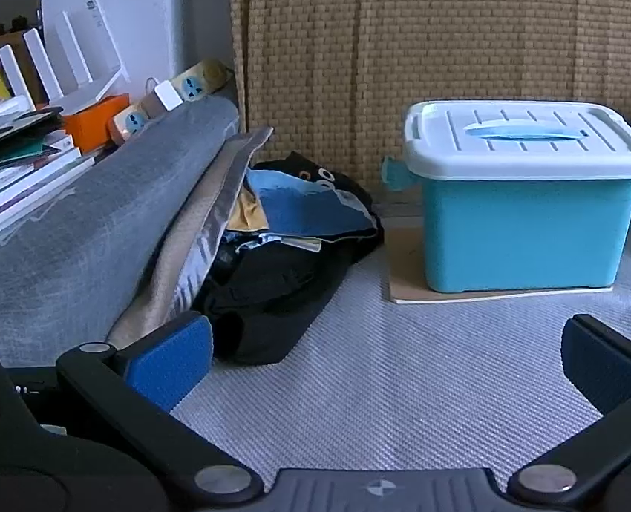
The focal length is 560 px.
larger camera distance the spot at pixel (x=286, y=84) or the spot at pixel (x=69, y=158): The spot at pixel (x=286, y=84)
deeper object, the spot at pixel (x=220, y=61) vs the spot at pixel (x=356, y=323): The spot at pixel (x=220, y=61)
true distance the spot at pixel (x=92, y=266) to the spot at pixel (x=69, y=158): 12.1 in
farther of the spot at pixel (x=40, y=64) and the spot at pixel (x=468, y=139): The spot at pixel (x=40, y=64)
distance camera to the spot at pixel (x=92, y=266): 15.4 in
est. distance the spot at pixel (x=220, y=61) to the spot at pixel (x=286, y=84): 8.0 in
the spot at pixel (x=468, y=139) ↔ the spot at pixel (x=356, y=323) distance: 8.5 in
